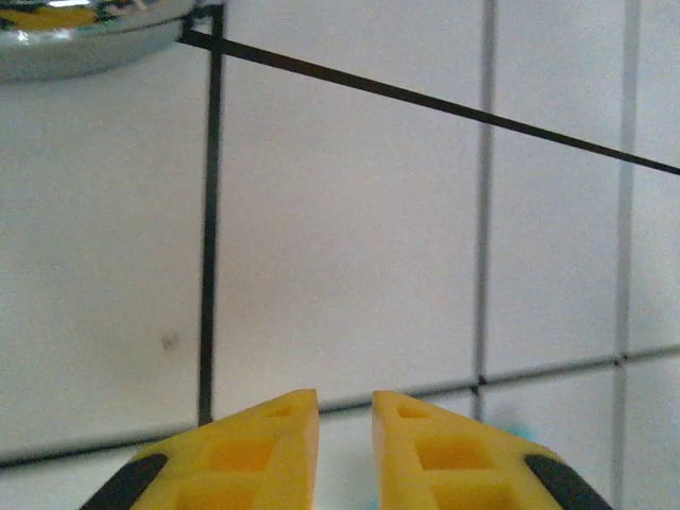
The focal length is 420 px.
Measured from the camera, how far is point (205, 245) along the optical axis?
107mm

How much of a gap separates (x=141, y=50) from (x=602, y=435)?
23.9 cm

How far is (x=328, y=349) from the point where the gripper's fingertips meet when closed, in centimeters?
3.2

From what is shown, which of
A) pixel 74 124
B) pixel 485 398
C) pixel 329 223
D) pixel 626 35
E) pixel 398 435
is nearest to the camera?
pixel 398 435

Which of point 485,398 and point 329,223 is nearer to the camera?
point 329,223

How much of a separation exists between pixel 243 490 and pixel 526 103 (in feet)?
0.552

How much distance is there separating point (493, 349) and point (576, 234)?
69 millimetres

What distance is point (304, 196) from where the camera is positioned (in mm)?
120

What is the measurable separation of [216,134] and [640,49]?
220 millimetres

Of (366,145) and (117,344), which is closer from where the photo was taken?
(117,344)

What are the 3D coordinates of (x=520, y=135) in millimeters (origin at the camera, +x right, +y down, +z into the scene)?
(72, -48, 165)

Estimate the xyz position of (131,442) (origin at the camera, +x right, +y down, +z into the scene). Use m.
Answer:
(-0.049, 0.044, 0.099)

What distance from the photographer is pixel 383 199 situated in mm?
134

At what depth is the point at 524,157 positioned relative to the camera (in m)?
0.166

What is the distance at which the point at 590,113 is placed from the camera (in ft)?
0.617

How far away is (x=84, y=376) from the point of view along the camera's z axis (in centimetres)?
9.4

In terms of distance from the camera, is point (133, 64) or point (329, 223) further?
point (329, 223)

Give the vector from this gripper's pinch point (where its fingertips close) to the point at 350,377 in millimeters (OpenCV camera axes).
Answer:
(2, 3, 35)

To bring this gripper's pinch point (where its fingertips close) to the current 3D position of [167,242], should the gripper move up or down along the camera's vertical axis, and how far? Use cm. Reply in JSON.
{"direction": "up", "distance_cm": 3.8}

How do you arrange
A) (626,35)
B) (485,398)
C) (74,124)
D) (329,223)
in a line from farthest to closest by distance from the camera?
(626,35) > (485,398) > (329,223) > (74,124)

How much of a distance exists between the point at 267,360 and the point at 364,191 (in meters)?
0.058

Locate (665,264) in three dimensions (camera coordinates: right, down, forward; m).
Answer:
(0.177, 0.004, 0.225)

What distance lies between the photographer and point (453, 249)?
149mm

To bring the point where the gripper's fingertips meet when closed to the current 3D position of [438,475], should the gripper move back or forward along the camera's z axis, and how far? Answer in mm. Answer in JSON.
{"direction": "back", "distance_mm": 35}

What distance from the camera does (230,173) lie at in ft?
0.360

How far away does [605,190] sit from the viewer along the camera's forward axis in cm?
19.5

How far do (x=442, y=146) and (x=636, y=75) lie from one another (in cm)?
13.8
